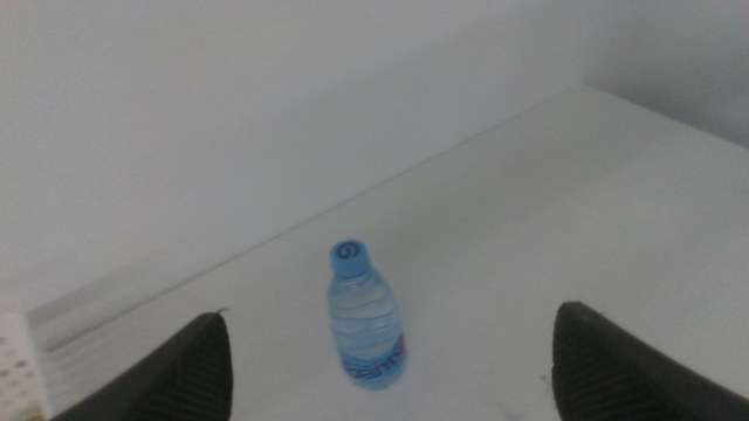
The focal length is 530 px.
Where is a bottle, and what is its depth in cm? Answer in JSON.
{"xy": [365, 316], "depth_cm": 42.9}
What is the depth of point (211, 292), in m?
0.650
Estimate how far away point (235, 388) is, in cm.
54.1
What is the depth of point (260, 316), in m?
0.610
